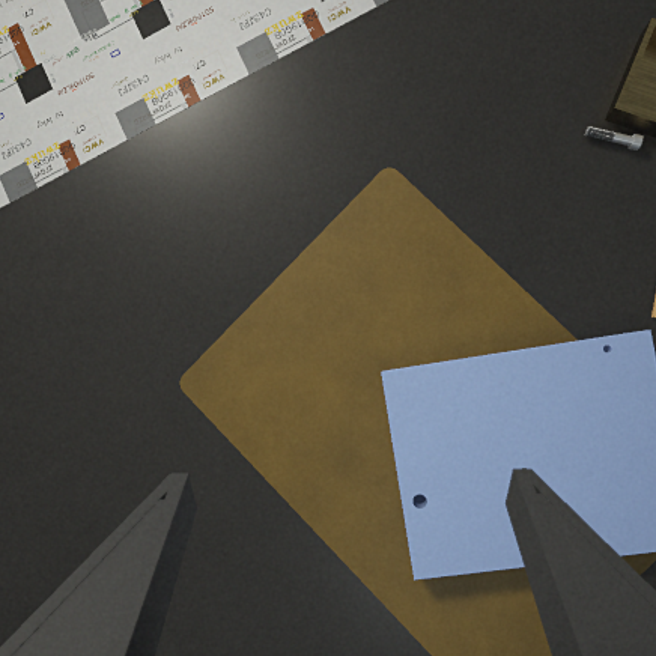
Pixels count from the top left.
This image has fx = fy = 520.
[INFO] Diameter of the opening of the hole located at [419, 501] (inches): 0.5
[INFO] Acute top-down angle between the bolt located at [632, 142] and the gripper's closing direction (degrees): 17
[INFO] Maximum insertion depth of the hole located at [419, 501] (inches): 0.6
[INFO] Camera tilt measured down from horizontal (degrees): 80
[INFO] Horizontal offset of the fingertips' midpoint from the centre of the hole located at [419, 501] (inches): 3.4
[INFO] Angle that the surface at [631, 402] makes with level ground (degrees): 0
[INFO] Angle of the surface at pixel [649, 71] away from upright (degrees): 90
